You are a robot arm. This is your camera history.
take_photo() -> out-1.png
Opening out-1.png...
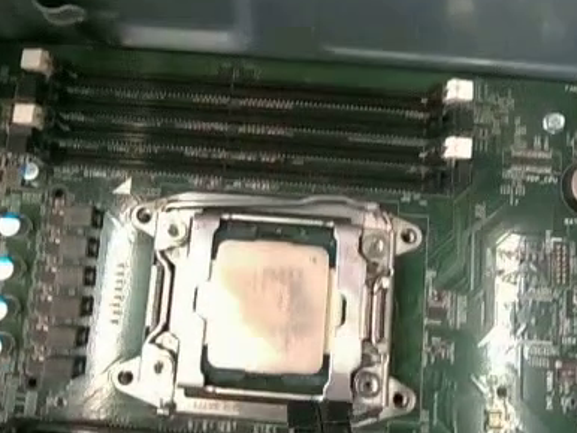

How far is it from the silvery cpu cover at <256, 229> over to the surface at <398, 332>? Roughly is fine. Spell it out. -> Sixty-one millimetres.
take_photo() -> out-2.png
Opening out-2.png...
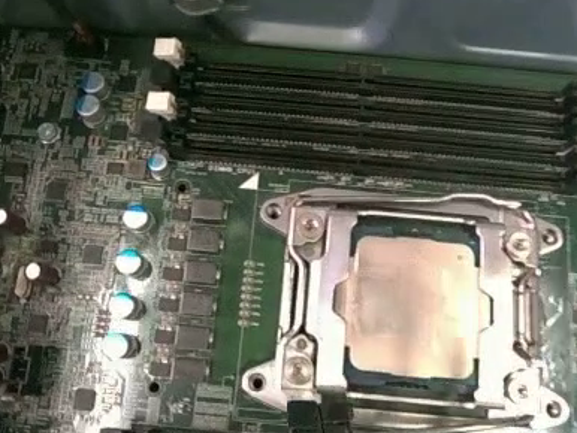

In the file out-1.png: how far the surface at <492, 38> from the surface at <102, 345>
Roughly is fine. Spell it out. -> One hundred sixty-eight millimetres.
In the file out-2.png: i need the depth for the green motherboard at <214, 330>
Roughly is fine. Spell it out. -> One hundred ninety-two millimetres.
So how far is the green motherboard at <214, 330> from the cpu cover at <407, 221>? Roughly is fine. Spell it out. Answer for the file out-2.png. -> Seventy-three millimetres.
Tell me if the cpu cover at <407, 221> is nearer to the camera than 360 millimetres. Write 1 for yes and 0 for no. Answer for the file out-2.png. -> 1
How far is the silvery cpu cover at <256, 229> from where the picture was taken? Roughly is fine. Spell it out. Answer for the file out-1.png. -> Two hundred nine millimetres.
